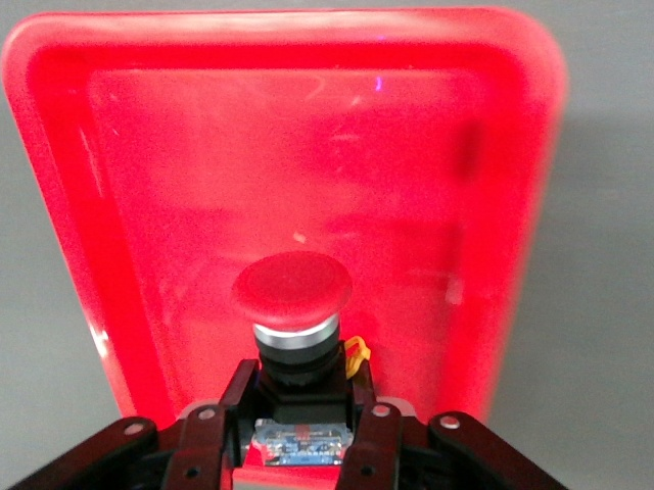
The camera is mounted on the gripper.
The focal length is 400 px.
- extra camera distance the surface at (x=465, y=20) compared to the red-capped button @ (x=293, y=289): 4.2 cm.
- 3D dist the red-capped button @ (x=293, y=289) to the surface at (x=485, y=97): 13.8 cm.
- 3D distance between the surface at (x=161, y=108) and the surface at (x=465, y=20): 16.1 cm.
